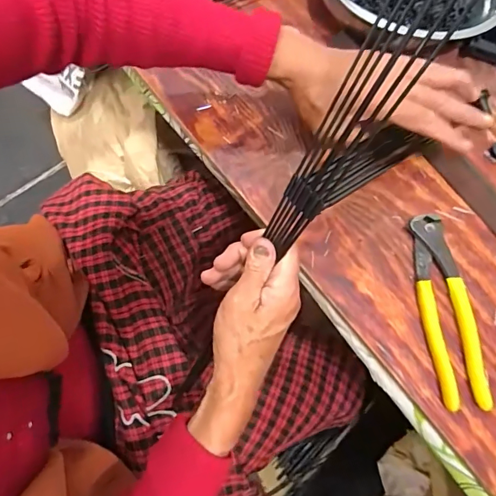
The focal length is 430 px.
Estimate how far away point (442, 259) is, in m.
0.366
